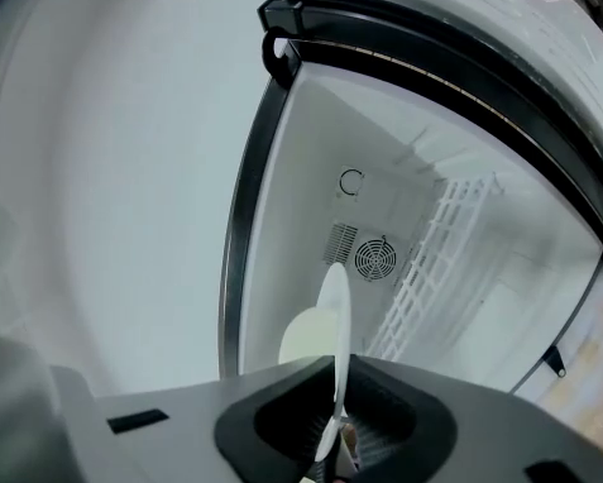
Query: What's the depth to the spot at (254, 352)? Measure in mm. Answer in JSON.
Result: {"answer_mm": 243}
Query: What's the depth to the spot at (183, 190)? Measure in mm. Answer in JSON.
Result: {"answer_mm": 508}
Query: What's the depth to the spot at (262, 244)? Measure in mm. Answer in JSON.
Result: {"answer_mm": 178}
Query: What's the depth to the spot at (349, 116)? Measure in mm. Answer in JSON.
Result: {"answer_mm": 166}
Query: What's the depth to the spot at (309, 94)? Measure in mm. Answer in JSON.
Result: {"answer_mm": 136}
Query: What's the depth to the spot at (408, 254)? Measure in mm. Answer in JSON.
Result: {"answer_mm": 307}
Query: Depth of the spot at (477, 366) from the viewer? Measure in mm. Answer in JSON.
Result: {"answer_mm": 217}
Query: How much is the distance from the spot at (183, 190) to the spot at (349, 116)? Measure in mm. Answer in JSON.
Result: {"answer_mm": 506}
